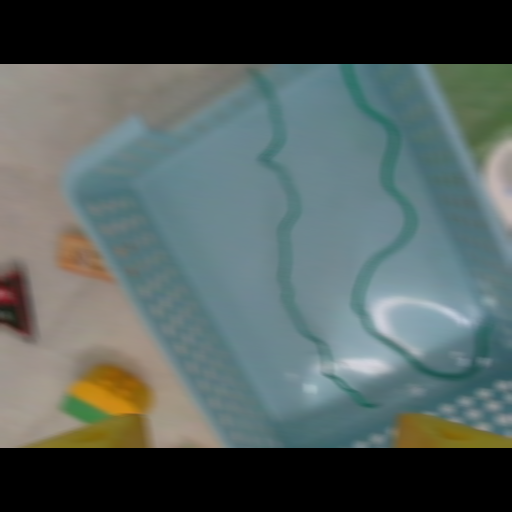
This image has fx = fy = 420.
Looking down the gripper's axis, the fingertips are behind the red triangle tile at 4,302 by 24 centimeters.
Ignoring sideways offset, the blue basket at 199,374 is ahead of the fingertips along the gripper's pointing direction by 16 centimeters.
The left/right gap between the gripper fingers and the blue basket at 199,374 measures 5 centimeters to the left.
